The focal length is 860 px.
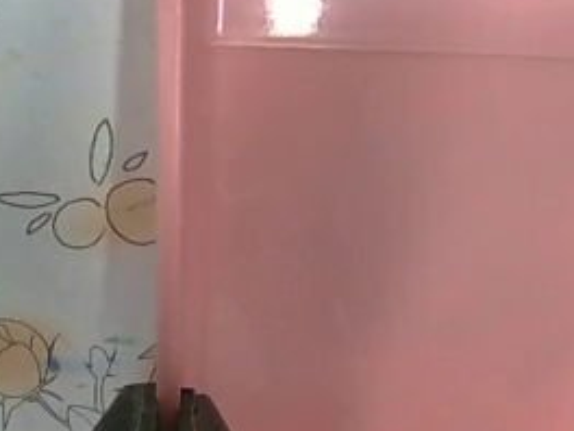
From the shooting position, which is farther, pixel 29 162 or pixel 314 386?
pixel 314 386

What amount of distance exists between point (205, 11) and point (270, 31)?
0.010 m

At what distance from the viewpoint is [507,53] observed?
14.0 centimetres

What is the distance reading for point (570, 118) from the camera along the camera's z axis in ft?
0.484

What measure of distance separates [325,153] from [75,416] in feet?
0.230

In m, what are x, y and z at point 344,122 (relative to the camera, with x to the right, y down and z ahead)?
(0.009, -0.014, 0.141)

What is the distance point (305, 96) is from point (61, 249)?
1.84 inches

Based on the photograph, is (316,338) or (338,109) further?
(316,338)

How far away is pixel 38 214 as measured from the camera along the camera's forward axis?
136 mm

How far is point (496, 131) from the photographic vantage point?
0.147 meters

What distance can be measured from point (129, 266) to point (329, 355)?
1.73 inches

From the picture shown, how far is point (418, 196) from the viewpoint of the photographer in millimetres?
150

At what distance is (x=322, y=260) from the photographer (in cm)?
15.3

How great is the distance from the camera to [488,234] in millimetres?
157

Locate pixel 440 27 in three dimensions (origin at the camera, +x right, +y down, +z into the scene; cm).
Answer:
(2.3, -2.8, 13.6)

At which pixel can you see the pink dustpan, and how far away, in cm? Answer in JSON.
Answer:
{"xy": [496, 210], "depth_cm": 15.4}

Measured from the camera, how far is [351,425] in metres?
0.175

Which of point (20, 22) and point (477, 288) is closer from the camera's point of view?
point (20, 22)
